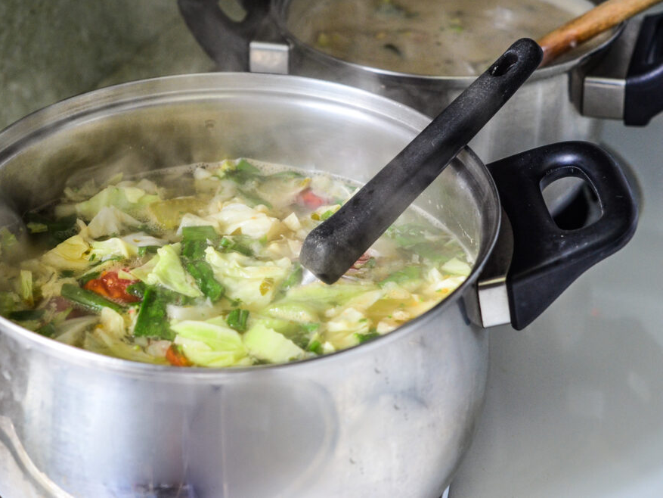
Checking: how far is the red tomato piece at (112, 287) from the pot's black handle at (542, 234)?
19.0 centimeters.

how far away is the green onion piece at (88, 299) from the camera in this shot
54.1 centimeters.

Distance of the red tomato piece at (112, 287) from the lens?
54.7 centimeters.

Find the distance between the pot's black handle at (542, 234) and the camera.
48.6 centimeters.

